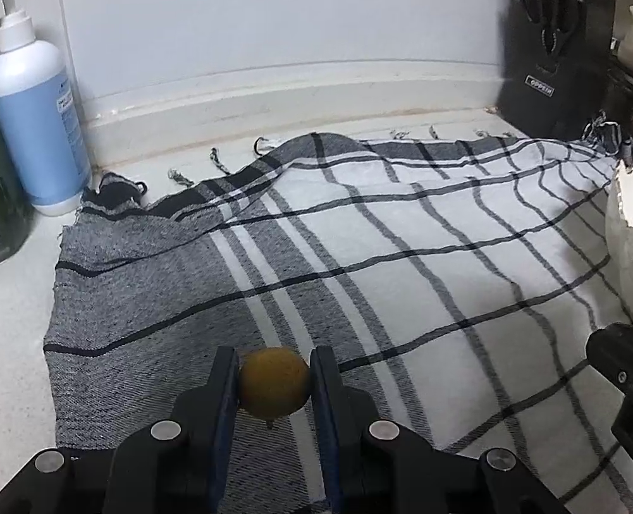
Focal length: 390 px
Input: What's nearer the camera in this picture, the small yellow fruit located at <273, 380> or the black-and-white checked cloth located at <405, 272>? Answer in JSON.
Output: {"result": "small yellow fruit"}
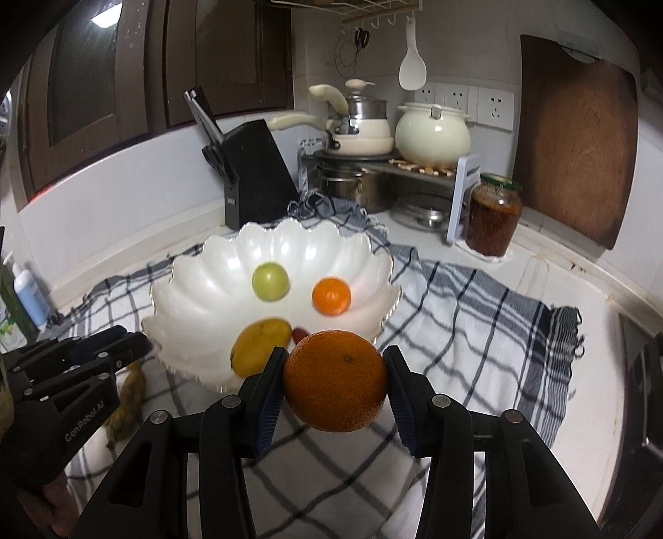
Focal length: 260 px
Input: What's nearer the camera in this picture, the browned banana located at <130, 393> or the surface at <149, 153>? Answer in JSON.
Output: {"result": "browned banana located at <130, 393>"}
